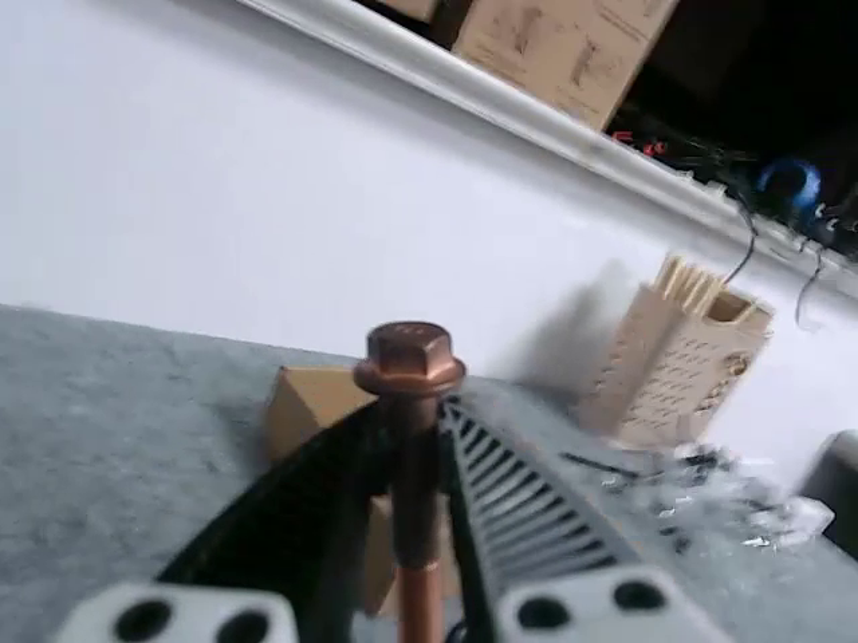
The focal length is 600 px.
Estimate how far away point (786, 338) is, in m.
0.964
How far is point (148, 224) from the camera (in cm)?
53.6
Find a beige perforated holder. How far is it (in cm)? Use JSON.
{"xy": [675, 362], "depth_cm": 71.8}
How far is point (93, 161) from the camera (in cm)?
50.2
